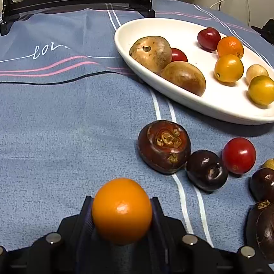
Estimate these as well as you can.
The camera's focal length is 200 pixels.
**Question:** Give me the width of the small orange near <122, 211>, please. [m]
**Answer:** ~0.032 meters

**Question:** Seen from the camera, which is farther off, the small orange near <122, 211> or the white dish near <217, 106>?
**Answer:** The white dish

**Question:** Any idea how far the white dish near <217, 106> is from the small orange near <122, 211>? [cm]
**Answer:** ~11.6 centimeters

